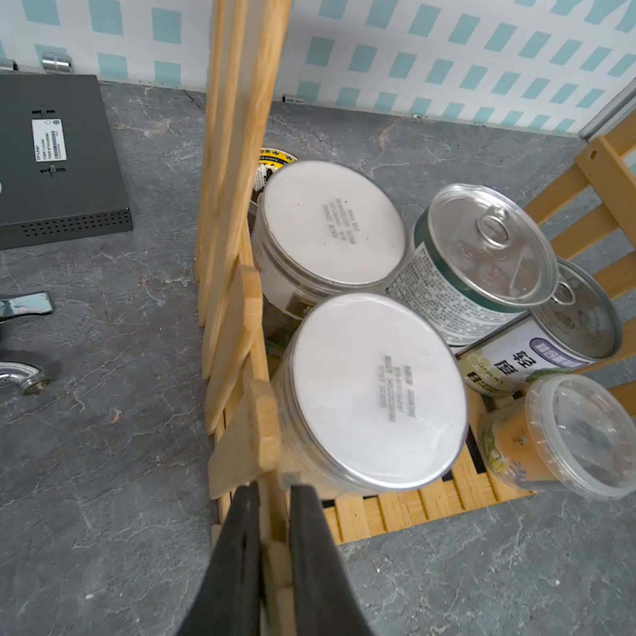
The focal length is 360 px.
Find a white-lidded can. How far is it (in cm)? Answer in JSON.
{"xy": [368, 385], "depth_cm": 15.1}
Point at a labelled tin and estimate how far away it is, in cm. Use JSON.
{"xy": [566, 336], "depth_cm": 22.1}
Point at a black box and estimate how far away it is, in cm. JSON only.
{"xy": [53, 191], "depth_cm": 27.0}
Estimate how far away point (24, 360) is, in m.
0.24
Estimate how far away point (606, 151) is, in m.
0.25
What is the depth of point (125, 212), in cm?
28.2
